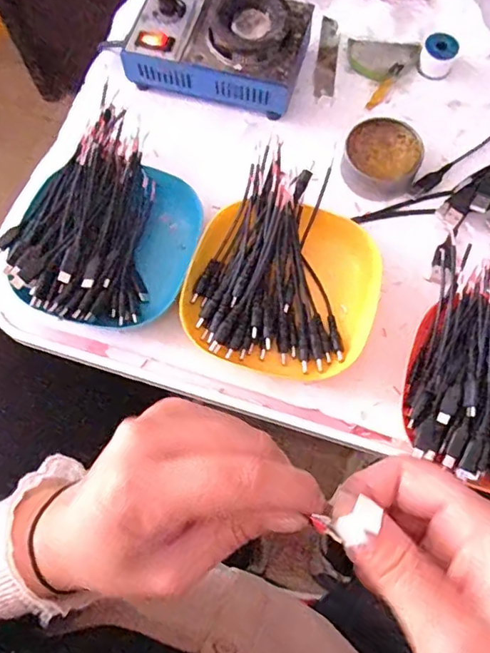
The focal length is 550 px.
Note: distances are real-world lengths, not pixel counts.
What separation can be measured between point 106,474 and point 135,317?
0.22 metres

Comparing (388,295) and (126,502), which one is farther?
(388,295)

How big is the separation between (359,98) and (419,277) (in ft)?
0.60

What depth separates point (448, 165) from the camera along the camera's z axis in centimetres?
47.1

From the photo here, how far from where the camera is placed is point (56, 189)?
431mm

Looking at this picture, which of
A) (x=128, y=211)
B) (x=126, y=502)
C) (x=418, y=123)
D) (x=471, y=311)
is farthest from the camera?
(x=418, y=123)

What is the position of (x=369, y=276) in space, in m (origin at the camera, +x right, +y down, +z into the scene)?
(0.094, -0.037, 0.418)

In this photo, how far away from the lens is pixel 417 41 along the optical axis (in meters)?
0.52

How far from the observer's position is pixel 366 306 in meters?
0.41

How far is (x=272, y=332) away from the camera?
0.41 meters

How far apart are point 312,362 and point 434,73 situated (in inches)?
11.99

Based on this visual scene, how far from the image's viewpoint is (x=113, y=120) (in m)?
0.45

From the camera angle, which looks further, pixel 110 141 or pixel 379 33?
pixel 379 33

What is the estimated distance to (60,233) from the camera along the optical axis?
41.8cm

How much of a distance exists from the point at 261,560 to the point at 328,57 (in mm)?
618

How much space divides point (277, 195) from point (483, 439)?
0.740 ft

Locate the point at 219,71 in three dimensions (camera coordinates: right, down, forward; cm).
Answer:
(-2.2, -21.4, 47.0)

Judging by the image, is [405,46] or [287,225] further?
[405,46]

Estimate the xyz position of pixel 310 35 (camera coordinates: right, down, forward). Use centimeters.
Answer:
(6.1, -27.1, 52.3)

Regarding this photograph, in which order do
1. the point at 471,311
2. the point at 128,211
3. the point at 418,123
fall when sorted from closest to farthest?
the point at 471,311 → the point at 128,211 → the point at 418,123

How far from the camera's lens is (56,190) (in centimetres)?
43.0

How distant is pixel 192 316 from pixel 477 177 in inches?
10.35

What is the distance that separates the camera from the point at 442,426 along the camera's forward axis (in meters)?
0.37
